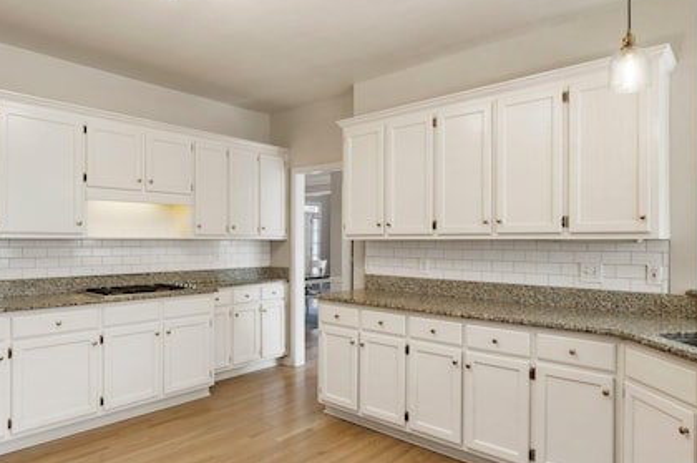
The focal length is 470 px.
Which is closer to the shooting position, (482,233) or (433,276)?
(482,233)

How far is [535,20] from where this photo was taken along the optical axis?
10.2ft

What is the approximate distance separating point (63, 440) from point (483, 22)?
4.11m

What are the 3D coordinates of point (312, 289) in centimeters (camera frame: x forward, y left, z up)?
(877, 65, -110)

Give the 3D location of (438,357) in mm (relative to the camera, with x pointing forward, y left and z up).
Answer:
(2980, -592, -816)

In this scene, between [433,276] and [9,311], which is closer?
[9,311]

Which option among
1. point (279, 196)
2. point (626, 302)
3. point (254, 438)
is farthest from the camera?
point (279, 196)

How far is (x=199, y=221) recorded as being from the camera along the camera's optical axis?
4.50 m

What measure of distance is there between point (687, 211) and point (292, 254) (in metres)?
3.76

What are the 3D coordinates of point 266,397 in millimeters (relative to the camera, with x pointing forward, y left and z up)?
(4196, 724, -1490)

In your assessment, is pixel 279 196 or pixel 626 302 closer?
pixel 626 302

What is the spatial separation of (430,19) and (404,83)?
0.92m

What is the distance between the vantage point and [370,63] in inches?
154

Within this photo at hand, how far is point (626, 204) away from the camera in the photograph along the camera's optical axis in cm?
258

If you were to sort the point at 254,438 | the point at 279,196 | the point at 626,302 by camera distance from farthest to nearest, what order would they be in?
the point at 279,196
the point at 254,438
the point at 626,302

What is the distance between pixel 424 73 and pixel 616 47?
146cm

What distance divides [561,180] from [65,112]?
3580mm

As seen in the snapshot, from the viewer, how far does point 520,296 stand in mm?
3240

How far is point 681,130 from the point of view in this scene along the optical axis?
2.62 meters

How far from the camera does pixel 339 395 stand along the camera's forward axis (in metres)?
3.57

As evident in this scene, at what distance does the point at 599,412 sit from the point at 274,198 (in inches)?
148

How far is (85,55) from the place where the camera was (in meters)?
3.83

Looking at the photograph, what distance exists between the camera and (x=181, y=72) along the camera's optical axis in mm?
4212
